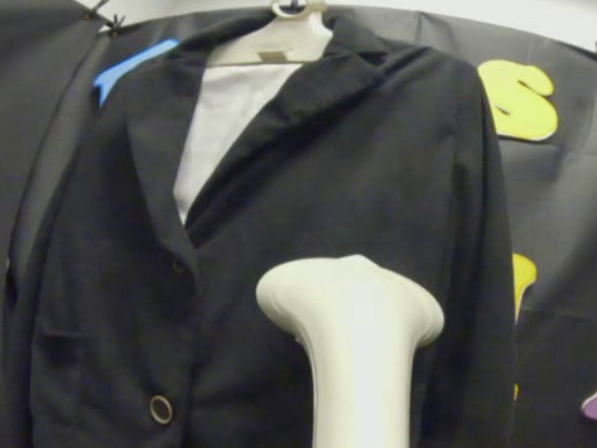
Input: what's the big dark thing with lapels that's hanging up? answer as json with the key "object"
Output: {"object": "blazer"}
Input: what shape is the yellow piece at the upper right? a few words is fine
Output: like a letter s
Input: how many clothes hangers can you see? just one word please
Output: one
Input: depth of the spot at (215,131)
A rough figure will do. Say it as you would aloud.
Output: thirty-six centimetres
Input: Quick one: pixel (338,348) or pixel (330,76), which is farther out from the camera?
Output: pixel (330,76)
Input: depth of pixel (292,447)
A rough figure will do. Say it as you would aloud.
Output: twenty-three centimetres
Input: What's the depth of pixel (67,170) in this frame? A rough figure will do. Say it as you would aloud.
Output: thirty-nine centimetres
